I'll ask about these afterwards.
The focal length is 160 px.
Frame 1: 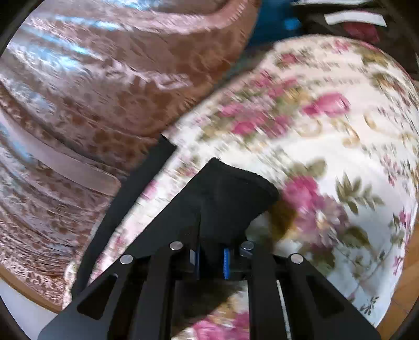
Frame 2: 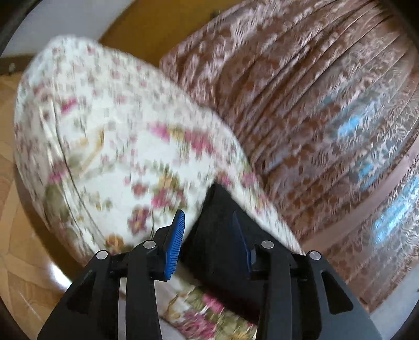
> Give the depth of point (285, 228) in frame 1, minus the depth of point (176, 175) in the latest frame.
-11.2 cm
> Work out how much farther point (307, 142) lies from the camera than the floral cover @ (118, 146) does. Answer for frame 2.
36.8 cm
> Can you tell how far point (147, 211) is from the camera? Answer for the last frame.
15.5 cm
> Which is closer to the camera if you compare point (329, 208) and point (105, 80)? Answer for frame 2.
Point (105, 80)
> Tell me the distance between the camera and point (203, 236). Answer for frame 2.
19.5 cm
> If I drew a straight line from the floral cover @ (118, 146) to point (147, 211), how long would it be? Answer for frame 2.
8.7 cm
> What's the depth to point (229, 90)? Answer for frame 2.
58.2 cm
